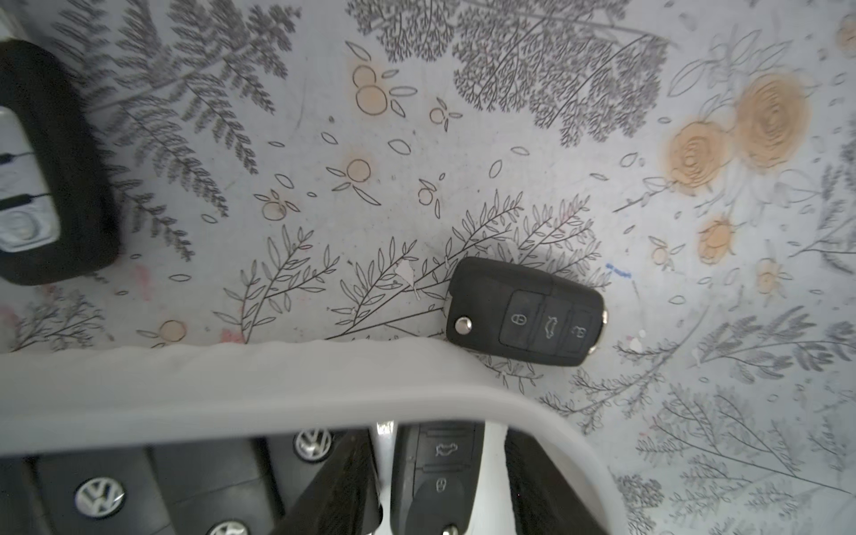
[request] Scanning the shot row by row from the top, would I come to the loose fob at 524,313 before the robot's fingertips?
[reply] Yes.
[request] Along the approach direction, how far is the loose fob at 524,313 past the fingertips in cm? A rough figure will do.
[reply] 3 centimetres.
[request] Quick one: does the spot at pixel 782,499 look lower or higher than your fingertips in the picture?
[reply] Lower.
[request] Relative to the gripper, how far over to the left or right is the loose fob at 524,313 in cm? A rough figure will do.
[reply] Right: 3 centimetres.
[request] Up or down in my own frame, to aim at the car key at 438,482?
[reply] Down.
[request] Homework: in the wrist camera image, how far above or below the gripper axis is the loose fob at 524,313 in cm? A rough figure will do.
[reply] Up: 2 centimetres.
